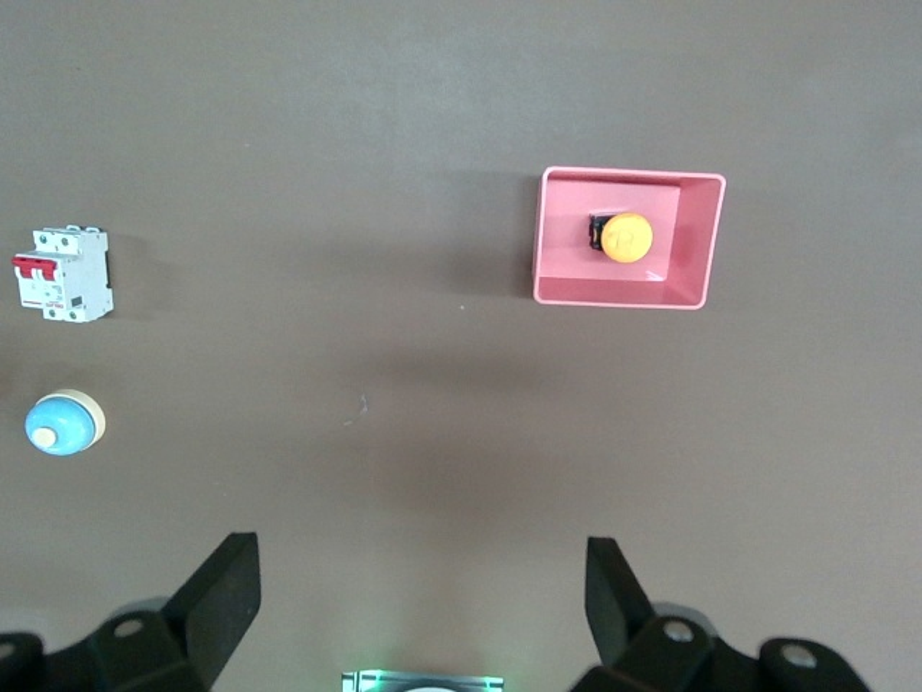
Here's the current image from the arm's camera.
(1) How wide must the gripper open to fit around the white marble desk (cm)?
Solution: I can't see the white marble desk here.
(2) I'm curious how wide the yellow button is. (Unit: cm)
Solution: Around 3.9cm.
